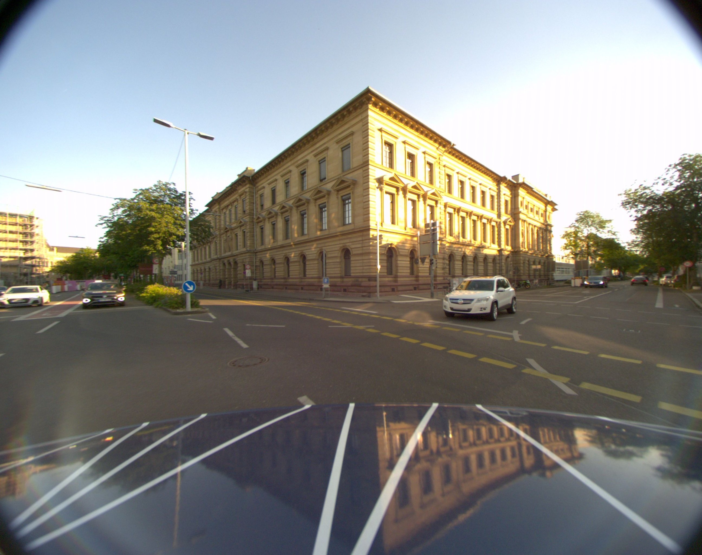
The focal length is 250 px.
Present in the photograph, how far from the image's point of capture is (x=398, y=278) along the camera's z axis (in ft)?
72.6

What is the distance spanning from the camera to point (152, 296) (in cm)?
1609

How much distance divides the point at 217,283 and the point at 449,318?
152ft

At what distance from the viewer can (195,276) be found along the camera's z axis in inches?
2488

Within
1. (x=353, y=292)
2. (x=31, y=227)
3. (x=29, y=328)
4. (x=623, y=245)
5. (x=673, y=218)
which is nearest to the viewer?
(x=29, y=328)

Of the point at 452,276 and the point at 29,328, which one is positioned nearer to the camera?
the point at 29,328

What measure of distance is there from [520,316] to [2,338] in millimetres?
18244

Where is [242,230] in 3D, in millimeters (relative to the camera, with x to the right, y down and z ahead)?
(-16656, -7543, 37257)

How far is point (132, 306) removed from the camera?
16067 millimetres

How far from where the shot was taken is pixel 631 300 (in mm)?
16564

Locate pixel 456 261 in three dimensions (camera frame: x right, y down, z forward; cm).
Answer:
(1230, -226, 2915)

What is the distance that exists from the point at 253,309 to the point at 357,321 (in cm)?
756

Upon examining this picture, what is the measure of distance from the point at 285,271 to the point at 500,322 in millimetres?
25277

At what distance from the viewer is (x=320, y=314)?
11.8 m

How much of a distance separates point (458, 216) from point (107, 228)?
36.2m

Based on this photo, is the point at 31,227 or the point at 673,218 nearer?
the point at 673,218

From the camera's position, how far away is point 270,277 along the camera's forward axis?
107 ft

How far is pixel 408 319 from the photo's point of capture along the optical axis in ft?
32.6

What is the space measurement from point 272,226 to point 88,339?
27110 millimetres

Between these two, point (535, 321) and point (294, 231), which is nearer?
point (535, 321)

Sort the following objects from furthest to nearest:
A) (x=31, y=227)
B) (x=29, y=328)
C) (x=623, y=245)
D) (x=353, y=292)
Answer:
(x=31, y=227) > (x=623, y=245) > (x=353, y=292) > (x=29, y=328)

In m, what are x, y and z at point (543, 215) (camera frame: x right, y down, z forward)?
(37.49, -12.60, 48.37)

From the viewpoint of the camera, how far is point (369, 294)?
21213mm
